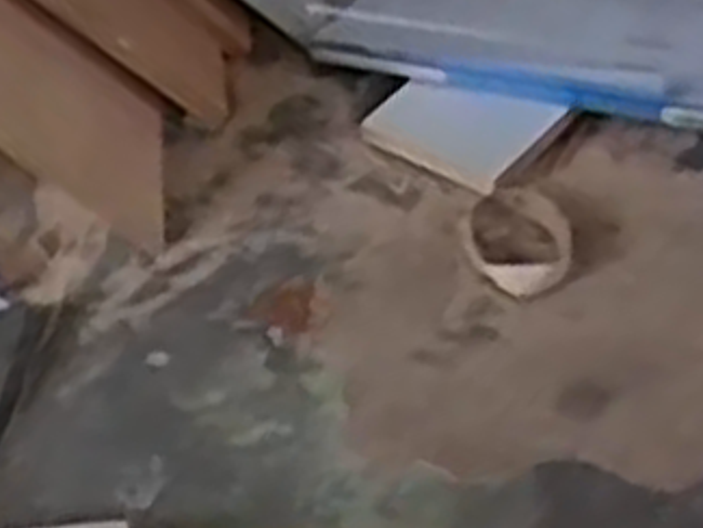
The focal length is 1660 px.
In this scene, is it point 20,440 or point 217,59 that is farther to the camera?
point 217,59

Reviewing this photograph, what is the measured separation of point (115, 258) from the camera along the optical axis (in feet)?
4.12

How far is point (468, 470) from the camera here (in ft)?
3.63

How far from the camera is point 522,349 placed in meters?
1.18

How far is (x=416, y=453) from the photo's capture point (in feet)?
3.67

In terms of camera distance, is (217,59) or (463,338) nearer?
(463,338)

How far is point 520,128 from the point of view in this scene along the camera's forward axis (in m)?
1.33

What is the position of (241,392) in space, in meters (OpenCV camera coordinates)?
(-0.077, 0.090, 1.158)

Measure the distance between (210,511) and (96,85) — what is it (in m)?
0.37

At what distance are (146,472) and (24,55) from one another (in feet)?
1.09

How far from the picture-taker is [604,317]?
1189 millimetres

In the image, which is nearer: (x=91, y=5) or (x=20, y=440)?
(x=20, y=440)

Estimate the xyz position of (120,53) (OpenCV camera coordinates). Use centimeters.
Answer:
(-17.8, -16.2, 129.7)

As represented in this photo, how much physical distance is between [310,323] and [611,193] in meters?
0.26

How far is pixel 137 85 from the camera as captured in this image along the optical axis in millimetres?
1309

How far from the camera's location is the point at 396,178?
1306mm

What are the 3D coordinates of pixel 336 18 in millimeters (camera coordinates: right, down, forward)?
(-12, -201, 1387)

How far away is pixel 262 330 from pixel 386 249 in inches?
4.88

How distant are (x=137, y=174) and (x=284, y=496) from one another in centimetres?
31.8

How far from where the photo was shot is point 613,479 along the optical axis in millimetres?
1093

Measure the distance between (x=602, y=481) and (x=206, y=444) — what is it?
270 mm
